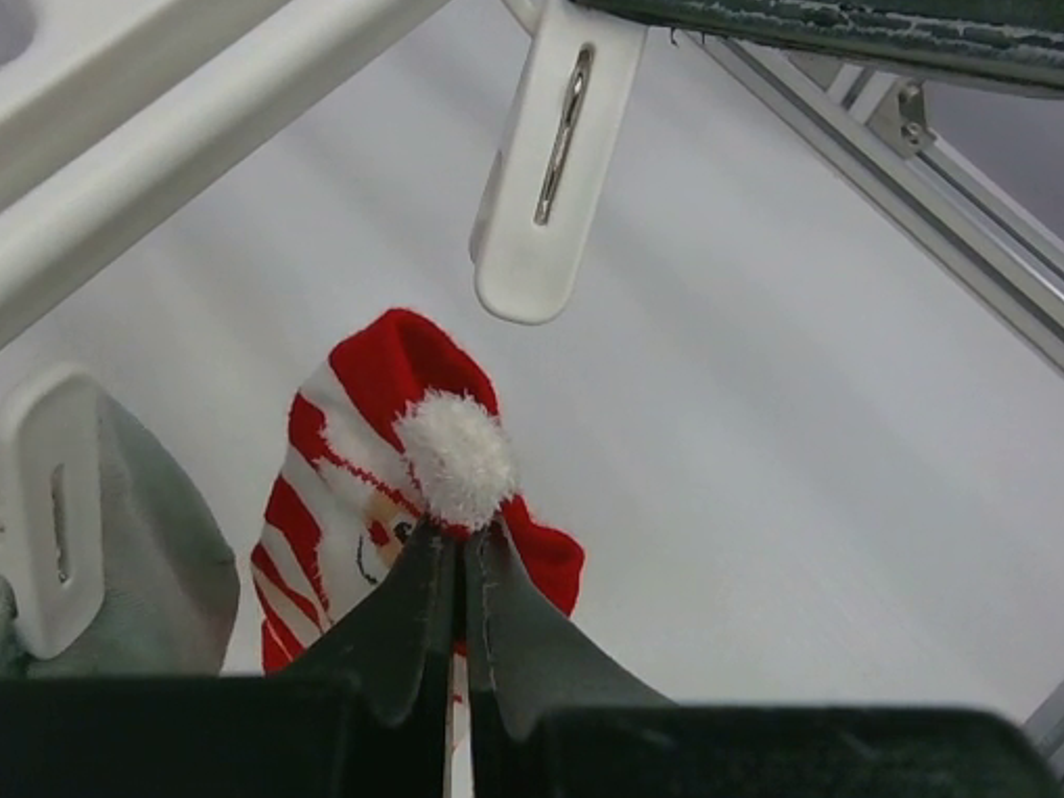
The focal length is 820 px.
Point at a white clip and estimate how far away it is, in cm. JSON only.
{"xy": [544, 186], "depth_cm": 11.2}
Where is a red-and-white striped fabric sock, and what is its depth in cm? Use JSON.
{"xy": [396, 439], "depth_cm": 13.5}
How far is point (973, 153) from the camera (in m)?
0.667
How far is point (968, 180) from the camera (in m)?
0.577
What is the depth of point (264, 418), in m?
0.456
